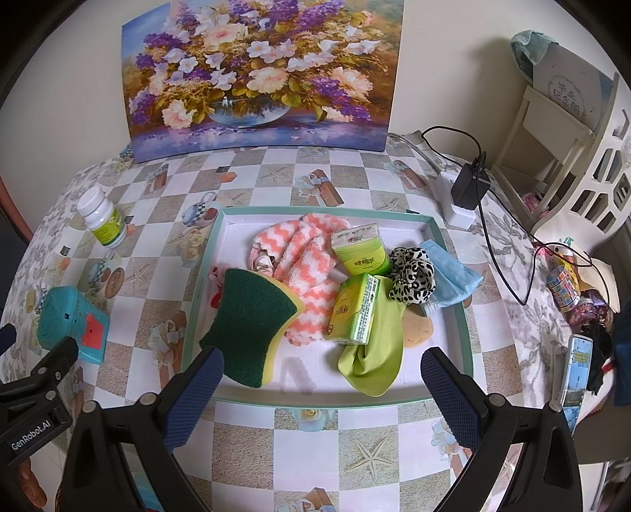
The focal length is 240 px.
Query: Find the depth of the surface at column 349, row 91. Use millimetres. Digits only.
Result: 359
Query: Does the surface at column 323, row 352 fall at a range of less than 170 mm from the camera? True or false?
Result: False
Query: Is the camera closer to the surface at column 410, row 460 than to the surface at column 486, row 310? True or false?
Result: True
Query: Who is nearer to the camera, the surface at column 304, row 372 or the surface at column 265, row 109?
Result: surface at column 304, row 372
Query: Where along the depth axis is the surface at column 409, row 422, counting from the camera (millimetres)? Digits only.
Result: 207
Query: how far apart the surface at column 265, row 109 and the surface at column 323, row 352
Use millimetres. Digits only.
Result: 443
Query: What's the spatial distance between the surface at column 349, row 91 and the surface at column 304, row 372 (millimetres)? Digits only.
Result: 472
